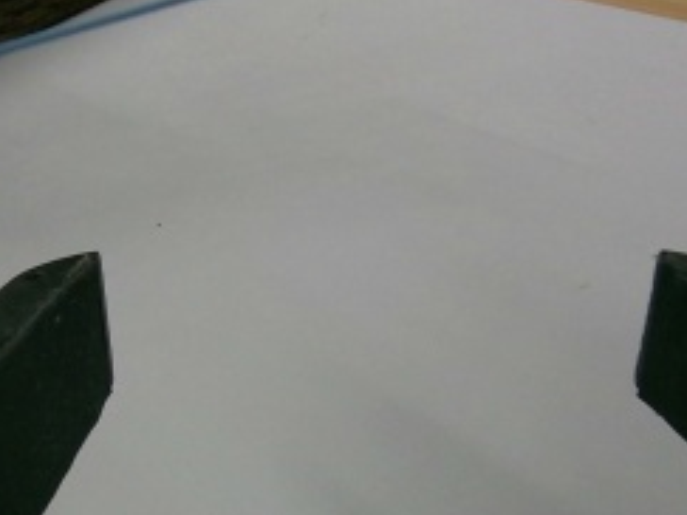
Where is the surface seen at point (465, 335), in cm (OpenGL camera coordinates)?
(4.3, -2.8, -22.2)

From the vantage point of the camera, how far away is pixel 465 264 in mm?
245

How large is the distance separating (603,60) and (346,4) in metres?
0.173

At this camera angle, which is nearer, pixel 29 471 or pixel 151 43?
pixel 29 471

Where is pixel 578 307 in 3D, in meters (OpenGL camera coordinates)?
(0.085, -0.018, -0.227)

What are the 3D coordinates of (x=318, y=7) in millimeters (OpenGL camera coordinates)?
(-18, 172, -417)

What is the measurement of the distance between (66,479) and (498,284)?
0.165m

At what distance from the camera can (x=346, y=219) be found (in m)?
0.268

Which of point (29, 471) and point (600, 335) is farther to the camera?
point (600, 335)

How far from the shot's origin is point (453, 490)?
7.24 inches

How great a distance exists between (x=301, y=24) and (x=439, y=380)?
0.920ft

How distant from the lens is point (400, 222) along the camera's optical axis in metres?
0.265

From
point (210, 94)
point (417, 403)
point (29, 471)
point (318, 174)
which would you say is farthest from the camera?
point (210, 94)

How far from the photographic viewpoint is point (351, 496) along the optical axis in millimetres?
185

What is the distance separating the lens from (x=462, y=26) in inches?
14.94

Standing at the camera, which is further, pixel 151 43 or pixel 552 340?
pixel 151 43

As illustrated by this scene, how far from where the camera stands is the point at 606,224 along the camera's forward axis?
0.253 m

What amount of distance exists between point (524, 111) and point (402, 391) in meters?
0.173

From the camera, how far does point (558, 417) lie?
0.198m

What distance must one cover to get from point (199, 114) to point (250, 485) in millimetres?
216

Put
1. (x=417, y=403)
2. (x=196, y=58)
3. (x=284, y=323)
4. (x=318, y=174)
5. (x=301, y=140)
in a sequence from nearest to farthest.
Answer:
1. (x=417, y=403)
2. (x=284, y=323)
3. (x=318, y=174)
4. (x=301, y=140)
5. (x=196, y=58)

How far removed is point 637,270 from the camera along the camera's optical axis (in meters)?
0.236
